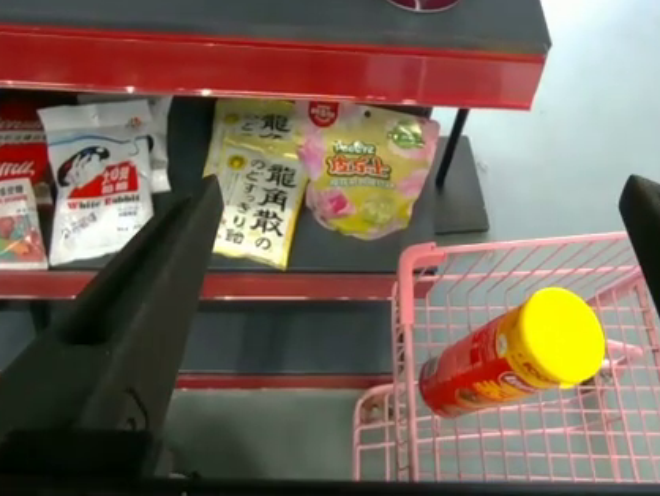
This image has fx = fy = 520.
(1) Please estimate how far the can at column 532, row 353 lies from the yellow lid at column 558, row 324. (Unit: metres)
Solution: 0.031
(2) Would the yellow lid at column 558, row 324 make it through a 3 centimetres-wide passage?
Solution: no
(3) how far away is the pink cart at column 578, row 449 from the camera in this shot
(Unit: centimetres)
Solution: 111.6
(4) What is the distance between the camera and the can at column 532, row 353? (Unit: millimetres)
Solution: 362
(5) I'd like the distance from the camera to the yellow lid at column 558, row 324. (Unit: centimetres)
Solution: 37.5
